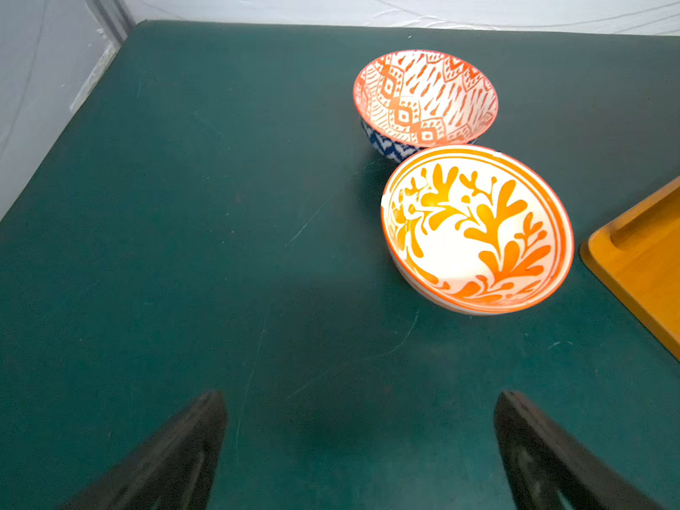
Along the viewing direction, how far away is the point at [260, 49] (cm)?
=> Roughly 35.8 cm from the viewpoint.
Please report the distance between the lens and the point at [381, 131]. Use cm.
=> Close to 20.5 cm.
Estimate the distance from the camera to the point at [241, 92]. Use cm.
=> The camera is 32.0 cm from the point at [241, 92].
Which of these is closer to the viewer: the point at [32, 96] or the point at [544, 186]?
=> The point at [544, 186] is in front.
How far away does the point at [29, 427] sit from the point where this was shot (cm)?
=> It's 18.6 cm away.
